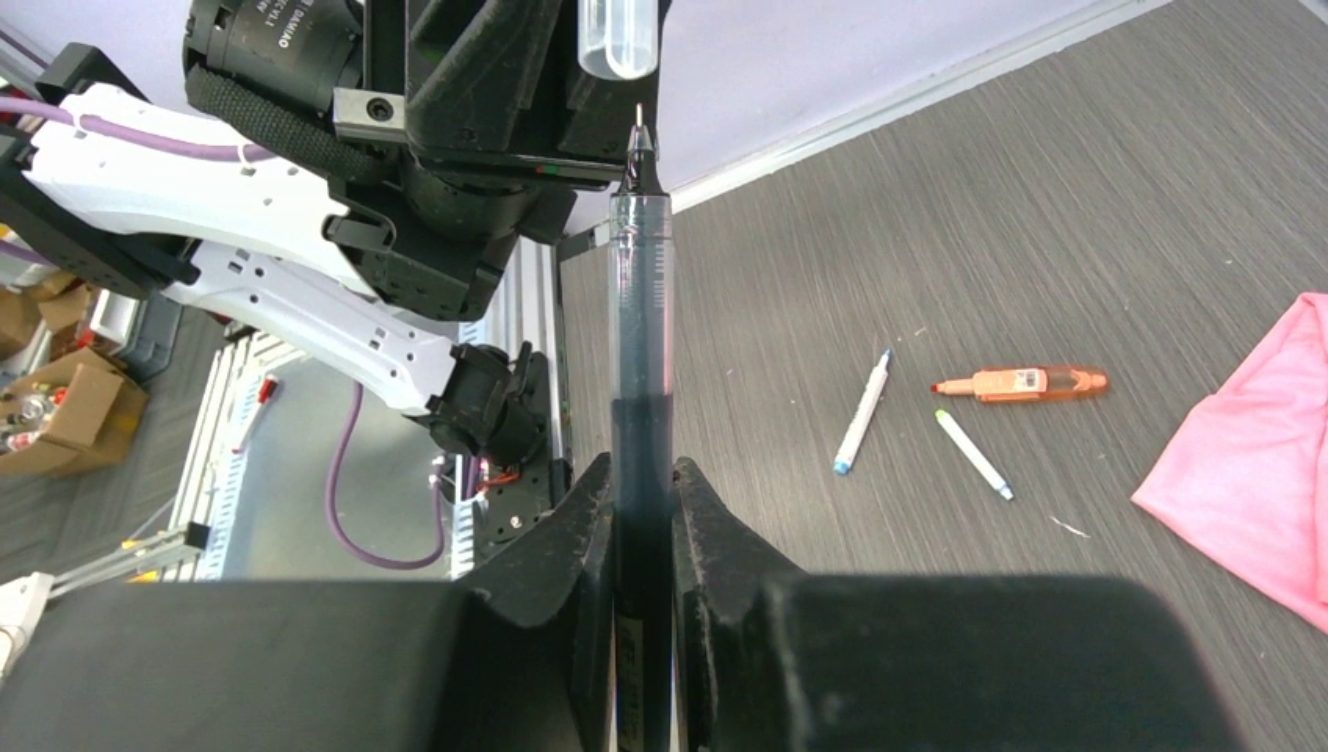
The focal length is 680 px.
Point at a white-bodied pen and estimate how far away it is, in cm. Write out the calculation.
Position in the image: (956, 434)
Endpoints: (936, 410), (1011, 499)
Size in the image = sqrt((1011 - 936)**2 + (499 - 410)**2) = 116 px
Actual size ~ 8.2 cm
Distance = focal length * actual size / size in the image = 680 * 8.2 / 116 = 48.1 cm
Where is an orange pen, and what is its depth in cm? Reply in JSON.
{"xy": [1043, 383], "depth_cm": 48.8}
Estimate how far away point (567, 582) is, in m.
0.08
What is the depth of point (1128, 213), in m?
0.53
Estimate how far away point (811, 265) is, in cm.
64.0
